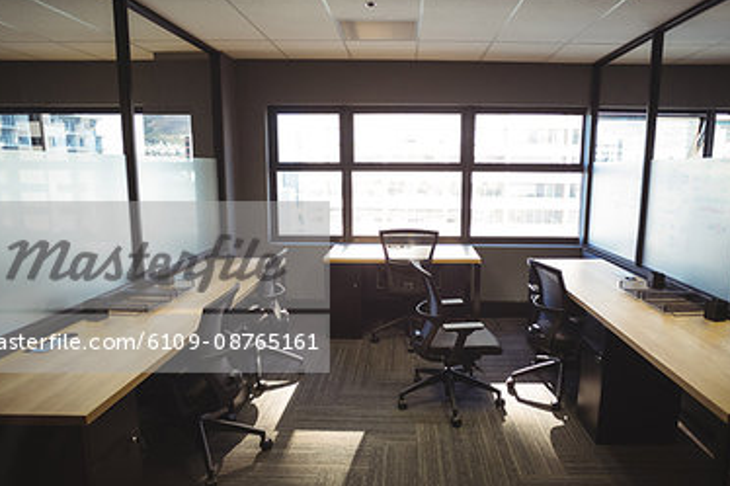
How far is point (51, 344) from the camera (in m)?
1.995
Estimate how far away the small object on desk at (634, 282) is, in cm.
295.9
